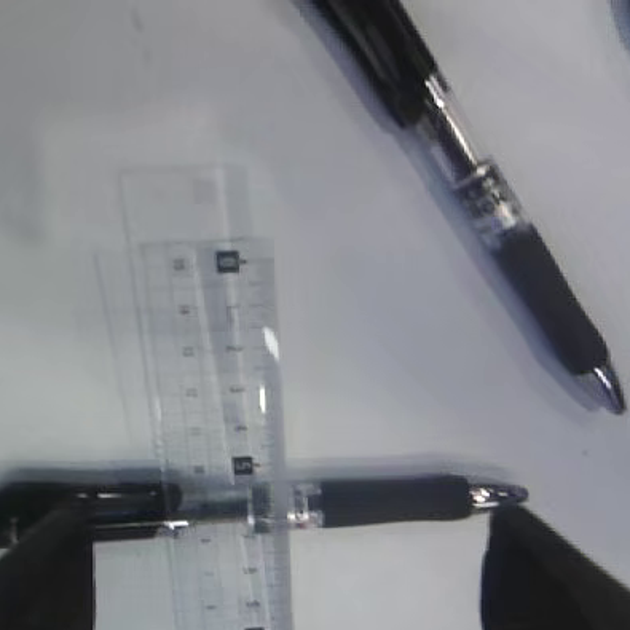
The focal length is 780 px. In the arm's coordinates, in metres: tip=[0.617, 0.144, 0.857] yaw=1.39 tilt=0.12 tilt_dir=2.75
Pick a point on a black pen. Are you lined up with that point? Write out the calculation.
Black pen: at (123, 511)
Going straight down, the gripper lands at: (278, 401)
Offset right in the picture ≈ -0.038 m
Offset up in the picture ≈ -0.025 m
Picture right, in the arm's axes = (cos(yaw), sin(yaw)) = (cos(1.39), sin(1.39)) = (0.180, 0.984)
Picture up, in the arm's axes = (-sin(yaw), cos(yaw)) = (-0.984, 0.180)
Move = offset right × picture right + offset up × picture up = -0.038 × (0.180, 0.984) + (-0.025) × (-0.984, 0.180) = (0.018, -0.042) m
New position = tip + move = (0.617, 0.144) + (0.018, -0.042) = (0.635, 0.102) m
Distance to move = √(0.018² + (-0.042)²) = 0.046 m
Lined up (within 0.02 m)? 0.046 ≥ 0.02, so no
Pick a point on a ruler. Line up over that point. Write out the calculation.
Ruler: at (204, 294)
Going straight down, the gripper lands at: (278, 401)
Offset right in the picture ≈ -0.018 m
Offset up in the picture ≈ 0.028 m
Picture right, in the arm's axes = (cos(yaw), sin(yaw)) = (cos(1.39), sin(1.39)) = (0.180, 0.984)
Picture up, in the arm's axes = (-sin(yaw), cos(yaw)) = (-0.984, 0.180)
Move = offset right × picture right + offset up × picture up = -0.018 × (0.180, 0.984) + 0.028 × (-0.984, 0.180) = (-0.031, -0.013) m
New position = tip + move = (0.617, 0.144) + (-0.031, -0.013) = (0.586, 0.131) m
Distance to move = √((-0.031)² + (-0.013)²) = 0.034 m
Lined up to begin with (within 0.02 m)? 0.034 ≥ 0.02, so no
